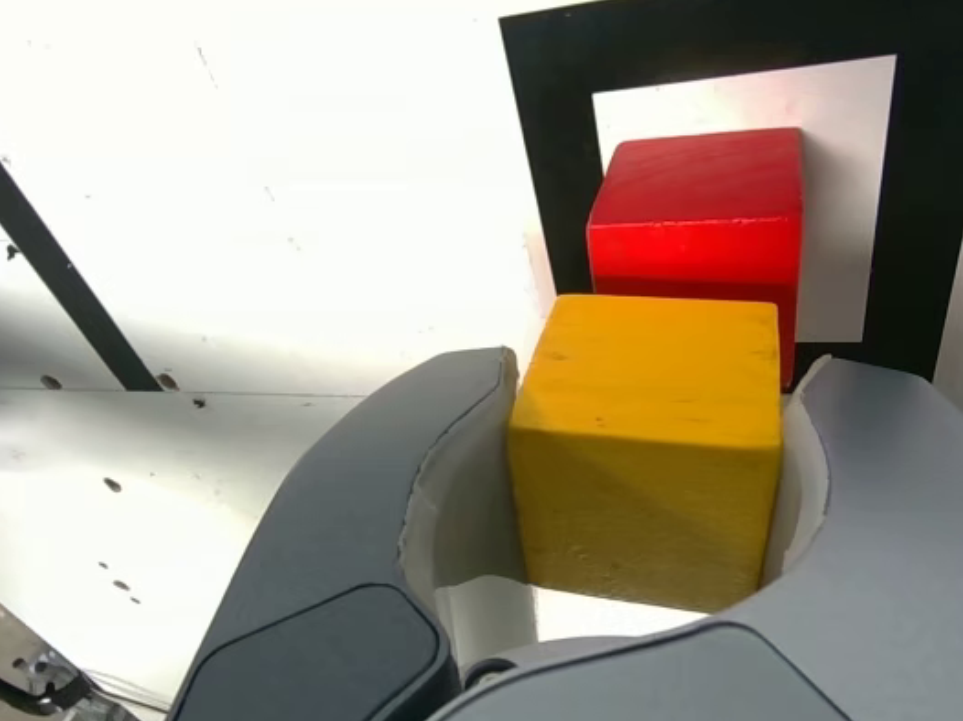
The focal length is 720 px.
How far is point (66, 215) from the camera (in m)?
0.229
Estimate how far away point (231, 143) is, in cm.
19.4
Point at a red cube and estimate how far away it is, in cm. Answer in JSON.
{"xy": [700, 204], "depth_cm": 13.5}
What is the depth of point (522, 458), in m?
0.107
